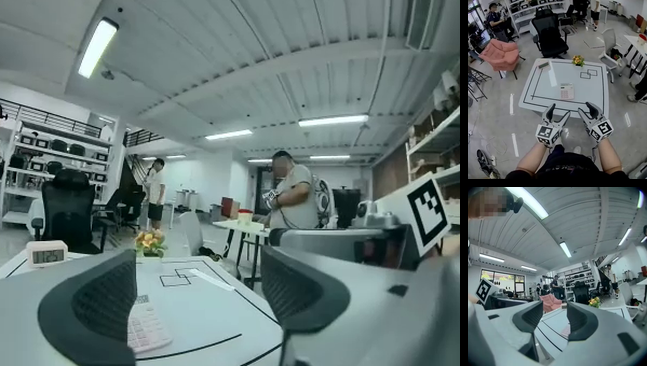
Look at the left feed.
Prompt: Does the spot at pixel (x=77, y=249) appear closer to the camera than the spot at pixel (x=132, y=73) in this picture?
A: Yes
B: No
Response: A: Yes

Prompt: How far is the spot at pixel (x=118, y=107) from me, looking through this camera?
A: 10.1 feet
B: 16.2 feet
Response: A: 10.1 feet

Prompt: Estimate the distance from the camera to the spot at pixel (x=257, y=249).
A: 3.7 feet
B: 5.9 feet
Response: B: 5.9 feet

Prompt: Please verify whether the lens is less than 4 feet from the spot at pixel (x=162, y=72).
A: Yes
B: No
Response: B: No

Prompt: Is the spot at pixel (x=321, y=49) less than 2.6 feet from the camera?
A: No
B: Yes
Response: A: No

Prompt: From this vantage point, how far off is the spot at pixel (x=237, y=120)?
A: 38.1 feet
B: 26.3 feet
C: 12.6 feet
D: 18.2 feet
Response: C: 12.6 feet

